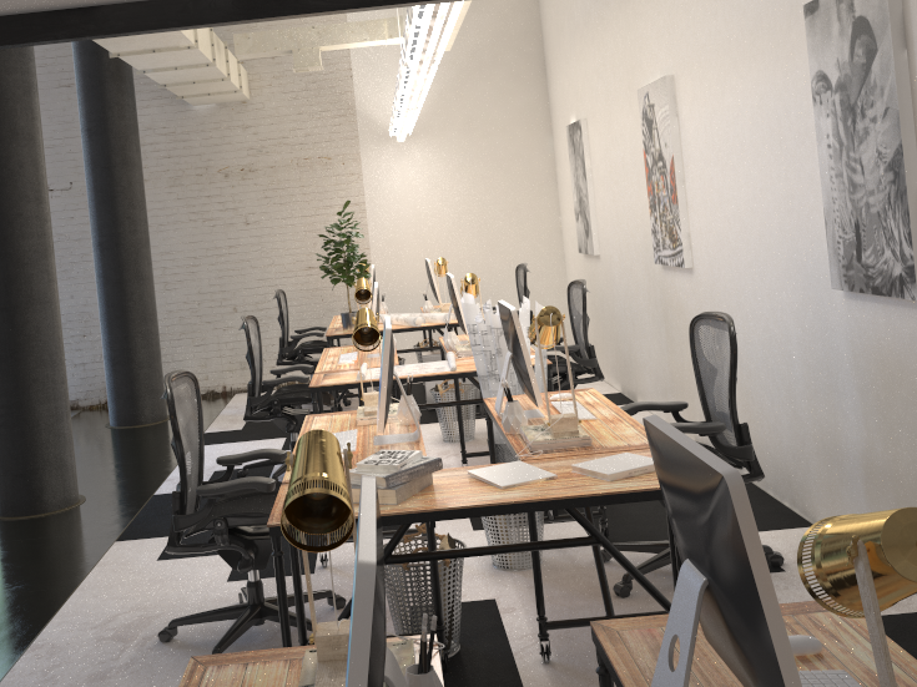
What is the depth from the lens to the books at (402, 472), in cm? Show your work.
Edge pixels: (352, 472), (442, 464)
Real span across the line of sight ≈ 29.5 cm
Span in the image = √((442 − 352)² + (472 − 464)²) = 90 px
Focal length ≈ 1110 px
Distance from the camera = focal length × real span ÷ span in the image = 1110 × 29.5 ÷ 90 = 363.8 cm
